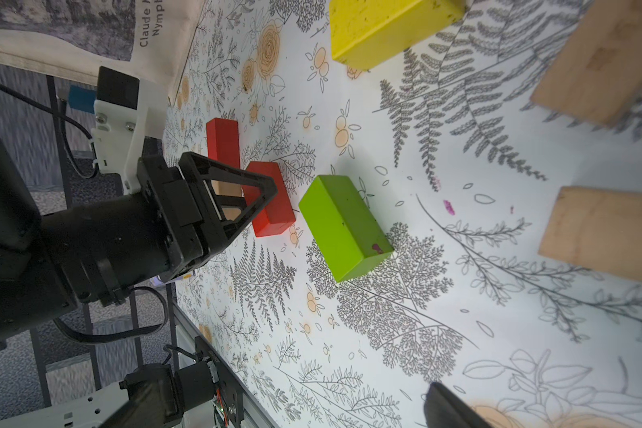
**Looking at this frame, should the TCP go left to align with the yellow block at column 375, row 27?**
No

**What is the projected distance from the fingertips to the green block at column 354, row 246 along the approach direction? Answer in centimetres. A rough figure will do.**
The green block at column 354, row 246: 8 centimetres.

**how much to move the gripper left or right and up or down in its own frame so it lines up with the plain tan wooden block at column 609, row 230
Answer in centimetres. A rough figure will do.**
Move 11 centimetres right and 5 centimetres up.

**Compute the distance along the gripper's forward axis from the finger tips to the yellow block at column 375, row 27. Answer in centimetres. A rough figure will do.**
The yellow block at column 375, row 27: 10 centimetres.

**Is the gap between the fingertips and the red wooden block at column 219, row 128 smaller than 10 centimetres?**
No

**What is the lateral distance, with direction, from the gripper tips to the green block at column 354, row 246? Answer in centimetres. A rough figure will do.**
I'd say 4 centimetres right.

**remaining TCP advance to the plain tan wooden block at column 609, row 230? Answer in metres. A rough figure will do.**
About 0.02 metres along the axis.

